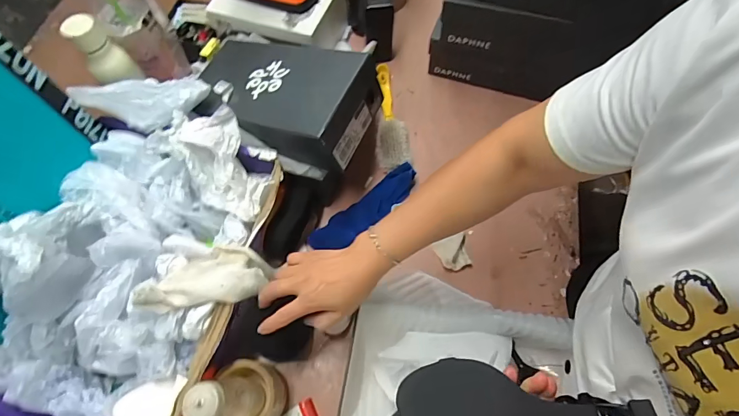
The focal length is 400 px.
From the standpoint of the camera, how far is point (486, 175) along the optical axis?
408 mm

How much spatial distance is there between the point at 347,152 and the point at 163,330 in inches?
13.34

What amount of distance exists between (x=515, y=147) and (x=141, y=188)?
1.666 ft

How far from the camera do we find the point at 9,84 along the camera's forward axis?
46.2cm

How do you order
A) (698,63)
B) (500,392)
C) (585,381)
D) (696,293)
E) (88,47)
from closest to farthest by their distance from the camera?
(698,63) → (696,293) → (500,392) → (585,381) → (88,47)

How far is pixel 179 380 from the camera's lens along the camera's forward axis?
0.488m

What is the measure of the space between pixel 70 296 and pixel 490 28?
73.9cm

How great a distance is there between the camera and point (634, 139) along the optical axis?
11.26 inches

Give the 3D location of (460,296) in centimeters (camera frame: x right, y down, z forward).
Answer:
(13.7, 13.3, 60.4)

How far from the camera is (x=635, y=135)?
0.282 meters

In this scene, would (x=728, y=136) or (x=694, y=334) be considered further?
(x=694, y=334)

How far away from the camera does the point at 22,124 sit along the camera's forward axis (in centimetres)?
49.3

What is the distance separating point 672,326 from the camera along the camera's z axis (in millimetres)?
265

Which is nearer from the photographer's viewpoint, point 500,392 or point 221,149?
point 500,392

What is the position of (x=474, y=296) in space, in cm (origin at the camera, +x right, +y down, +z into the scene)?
(16.5, 13.9, 63.2)

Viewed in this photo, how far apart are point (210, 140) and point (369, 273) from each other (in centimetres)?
28.2

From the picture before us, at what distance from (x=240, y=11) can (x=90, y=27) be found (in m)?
0.252

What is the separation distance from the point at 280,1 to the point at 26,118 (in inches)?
17.71

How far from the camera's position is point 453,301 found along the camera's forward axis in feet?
1.974

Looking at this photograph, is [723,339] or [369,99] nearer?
[723,339]

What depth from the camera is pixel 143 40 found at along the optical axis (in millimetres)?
663

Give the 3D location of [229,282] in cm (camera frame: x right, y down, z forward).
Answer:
(-17.2, 9.1, 49.3)

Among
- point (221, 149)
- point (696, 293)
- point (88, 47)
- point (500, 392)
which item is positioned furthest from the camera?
point (88, 47)
